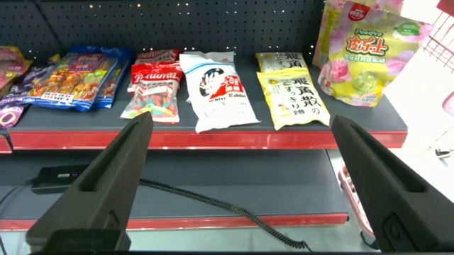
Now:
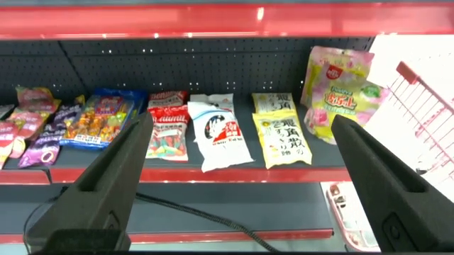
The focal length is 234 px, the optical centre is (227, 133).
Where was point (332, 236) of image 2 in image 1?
[347, 221]
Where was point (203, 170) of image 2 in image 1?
[198, 131]
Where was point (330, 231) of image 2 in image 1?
[345, 215]
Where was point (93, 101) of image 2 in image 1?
[69, 59]
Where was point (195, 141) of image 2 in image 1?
[188, 100]
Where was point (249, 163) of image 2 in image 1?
[254, 125]
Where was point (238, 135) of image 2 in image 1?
[241, 91]
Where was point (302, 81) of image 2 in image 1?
[314, 39]
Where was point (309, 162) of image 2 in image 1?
[327, 123]
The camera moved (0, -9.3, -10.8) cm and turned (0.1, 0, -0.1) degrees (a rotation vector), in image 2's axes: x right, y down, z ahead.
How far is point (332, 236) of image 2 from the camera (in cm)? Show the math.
Same point in image 1: (347, 221)
Lens distortion: small
Corrected for the turn = (347, 221) rotated by (-0.1, 0, 0.1) degrees = (347, 222)
Disparity in x = 347 - 332 = 15 px
Pixels from centre = 347 - 227 = 120 px
Depth = (focal length × move right - pixels from centre × move ahead) / disparity = (234 × 0 - 120 × (-10.8)) / 15 = (0 - (-1296)) / 15 = 1296 / 15 = 86.4 cm
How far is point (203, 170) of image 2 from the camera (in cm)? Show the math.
Same point in image 1: (198, 131)
Lens distortion: small
Corrected for the turn = (198, 131) rotated by (-0.1, 0, 0.1) degrees = (198, 131)
Disparity in y = 131 - 170 = -39 px
Pixels from centre = 131 - 133 = -2 px
Depth = (focal length × move down - pixels from centre × move ahead) / disparity = (234 × (-9.3) - (-2) × (-10.8)) / (-39) = (-2176.2 - 21.6) / (-39) = -2197.8 / (-39) = 56.4 cm
